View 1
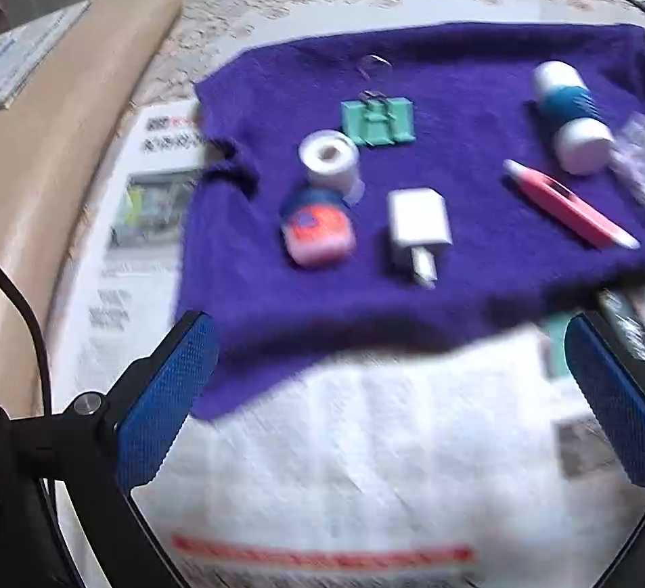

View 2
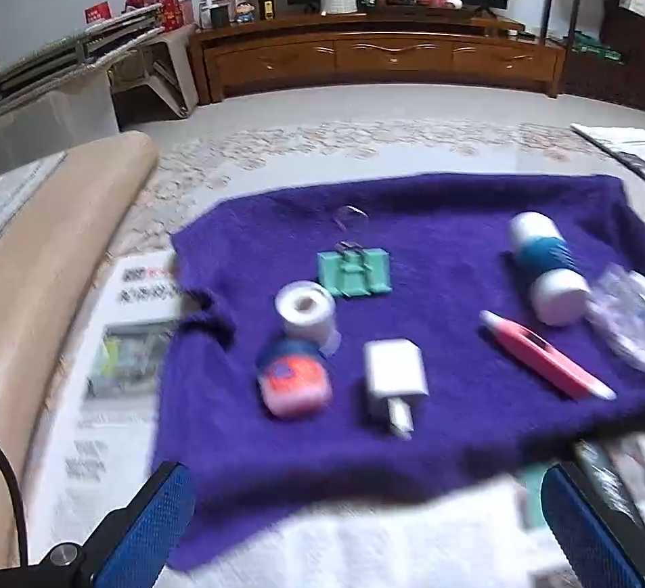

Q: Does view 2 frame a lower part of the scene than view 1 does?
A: no
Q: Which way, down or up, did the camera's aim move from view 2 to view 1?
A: down
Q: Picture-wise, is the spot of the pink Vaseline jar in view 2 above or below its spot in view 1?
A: below
